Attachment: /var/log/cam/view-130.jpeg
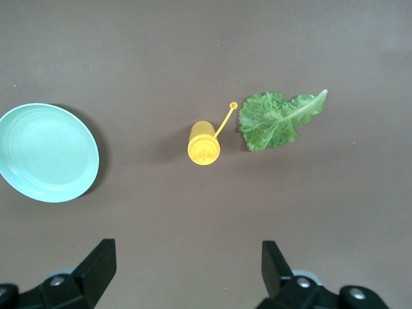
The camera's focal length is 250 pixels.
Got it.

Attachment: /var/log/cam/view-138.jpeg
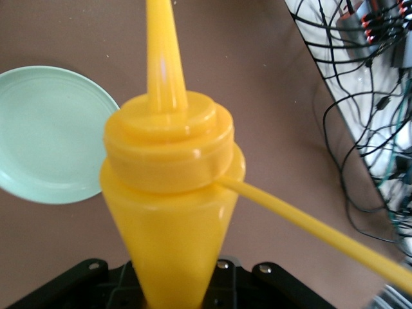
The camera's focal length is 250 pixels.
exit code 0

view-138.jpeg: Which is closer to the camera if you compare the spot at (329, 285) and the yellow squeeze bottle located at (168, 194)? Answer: The yellow squeeze bottle located at (168, 194)
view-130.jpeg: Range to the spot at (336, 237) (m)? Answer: About 0.584 m
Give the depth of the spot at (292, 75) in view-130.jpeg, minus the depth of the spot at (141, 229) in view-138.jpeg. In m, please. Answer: 0.386 m
